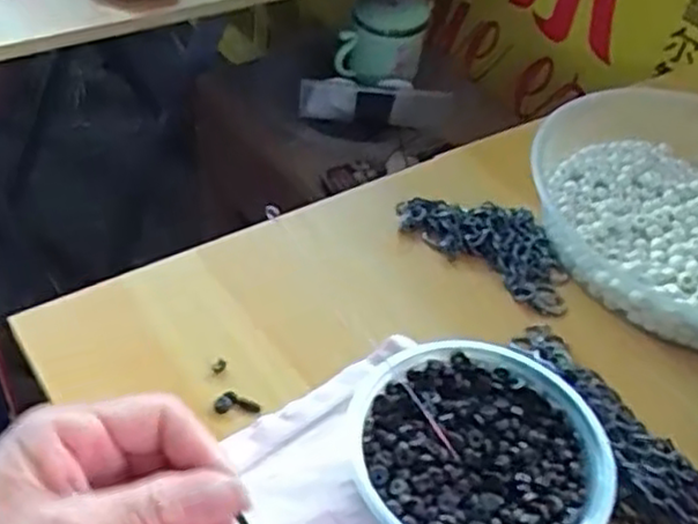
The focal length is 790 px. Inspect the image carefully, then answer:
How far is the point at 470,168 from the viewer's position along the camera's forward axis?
55.9 cm

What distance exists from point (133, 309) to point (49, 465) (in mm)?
192

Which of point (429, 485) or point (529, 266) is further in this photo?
point (529, 266)

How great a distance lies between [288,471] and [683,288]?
0.25 metres

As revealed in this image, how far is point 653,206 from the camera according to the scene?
516 mm

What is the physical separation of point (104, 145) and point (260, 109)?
40.5 cm

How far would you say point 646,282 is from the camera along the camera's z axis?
45.4 cm

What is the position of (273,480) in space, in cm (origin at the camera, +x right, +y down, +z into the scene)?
(-3.5, 10.0, 36.1)

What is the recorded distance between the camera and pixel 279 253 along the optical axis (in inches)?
19.10

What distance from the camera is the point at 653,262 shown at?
47.4 centimetres

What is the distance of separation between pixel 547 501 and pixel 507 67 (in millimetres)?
629

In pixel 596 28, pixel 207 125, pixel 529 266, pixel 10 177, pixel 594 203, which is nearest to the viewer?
pixel 529 266

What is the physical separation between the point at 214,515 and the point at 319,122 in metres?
0.57

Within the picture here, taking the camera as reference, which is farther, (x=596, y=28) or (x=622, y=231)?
(x=596, y=28)

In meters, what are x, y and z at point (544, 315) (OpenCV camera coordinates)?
(0.112, 0.030, 0.455)

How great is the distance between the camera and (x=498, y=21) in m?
0.85

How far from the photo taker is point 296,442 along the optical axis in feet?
1.24

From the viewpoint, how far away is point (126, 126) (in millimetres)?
1270

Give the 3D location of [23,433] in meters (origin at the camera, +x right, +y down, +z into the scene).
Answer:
(-0.112, 0.059, 0.271)

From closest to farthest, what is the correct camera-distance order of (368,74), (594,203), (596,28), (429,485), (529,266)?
(429,485) < (529,266) < (594,203) < (596,28) < (368,74)

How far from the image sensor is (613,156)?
556mm

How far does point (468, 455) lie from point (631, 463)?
92 millimetres

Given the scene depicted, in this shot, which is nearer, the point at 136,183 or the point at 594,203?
the point at 594,203
